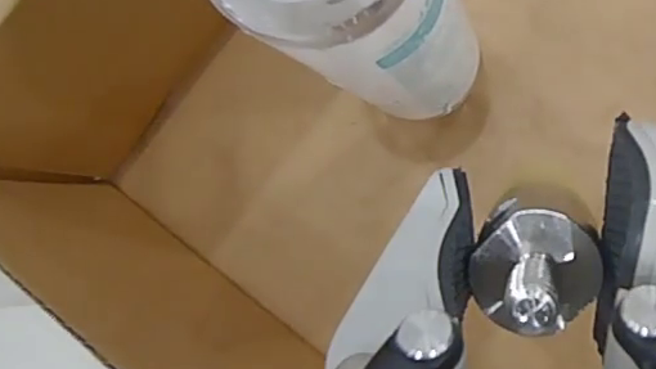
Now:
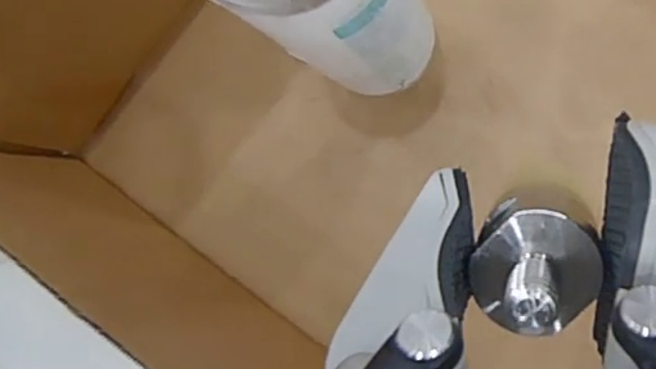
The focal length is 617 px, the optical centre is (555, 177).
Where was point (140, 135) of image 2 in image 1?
[174, 160]
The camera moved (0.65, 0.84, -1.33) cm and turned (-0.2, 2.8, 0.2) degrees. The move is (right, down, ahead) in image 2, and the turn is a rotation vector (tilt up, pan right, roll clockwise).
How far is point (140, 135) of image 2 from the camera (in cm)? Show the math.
In image 1: (174, 160)
Lens distortion: small
Corrected for the turn = (174, 160) rotated by (0.2, -2.8, -0.2) degrees = (131, 159)
Shift in y = 159 - 135 = 24 px
Pixels from centre = 159 - 177 = -18 px
Depth = (focal length × move down - pixels from centre × move ahead) / shift = (617 × 0.84 - (-18) × (-1.33)) / 24 = (518.28 - 23.94) / 24 = 494.34 / 24 = 20.6 cm
